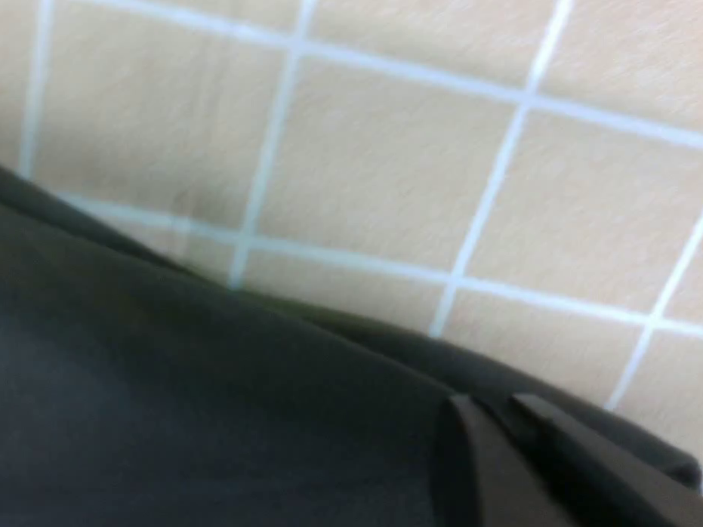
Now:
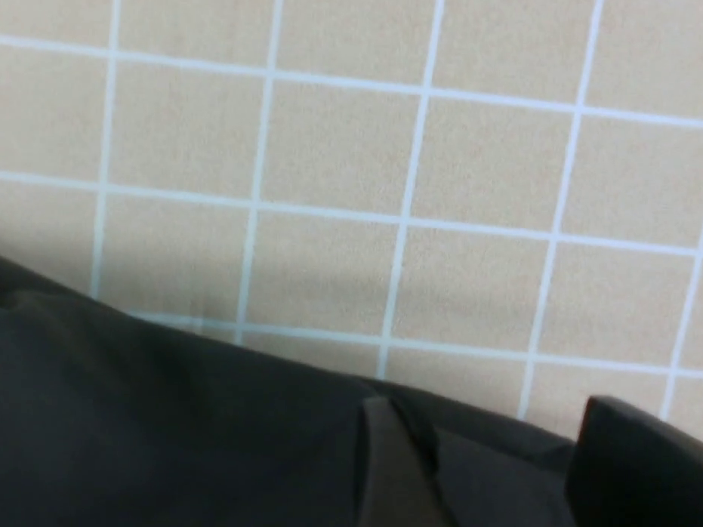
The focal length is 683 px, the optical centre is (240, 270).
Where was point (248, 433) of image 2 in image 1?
[243, 398]
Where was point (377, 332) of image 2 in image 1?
[447, 266]
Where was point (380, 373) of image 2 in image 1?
[437, 326]
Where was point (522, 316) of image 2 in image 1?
[657, 265]
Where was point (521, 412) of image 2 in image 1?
[615, 397]
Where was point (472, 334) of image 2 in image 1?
[581, 282]
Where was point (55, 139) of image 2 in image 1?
out of view
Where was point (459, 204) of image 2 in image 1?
[613, 86]
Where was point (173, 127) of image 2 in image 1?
out of view
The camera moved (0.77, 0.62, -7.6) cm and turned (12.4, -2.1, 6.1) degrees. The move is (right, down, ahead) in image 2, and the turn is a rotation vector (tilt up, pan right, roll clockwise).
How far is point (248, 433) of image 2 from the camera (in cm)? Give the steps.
In image 1: (243, 398)
Lens distortion: small
Corrected for the turn = (243, 398) rotated by (-12.4, 2.1, -6.1) degrees = (292, 558)
Disparity in y = 558 - 433 = 125 px
Pixels from centre = 558 - 270 = 288 px
Depth = (focal length * move down - pixels from centre * move ahead) / disparity = (683 * 0.62 - 288 * (-7.6)) / 125 = (423.46 - (-2188.8)) / 125 = 2612.26 / 125 = 20.9 cm
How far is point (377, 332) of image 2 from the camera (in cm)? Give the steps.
In image 1: (447, 266)
Lens distortion: small
Corrected for the turn = (447, 266) rotated by (-12.4, 2.1, -6.1) degrees = (485, 392)
Disparity in x = 485 - 377 = 108 px
Pixels from centre = 485 - 240 = 245 px
Depth = (focal length * move right - pixels from centre * move ahead) / disparity = (683 * 0.77 - 245 * (-7.6)) / 108 = (525.91 - (-1862)) / 108 = 2387.91 / 108 = 22.1 cm
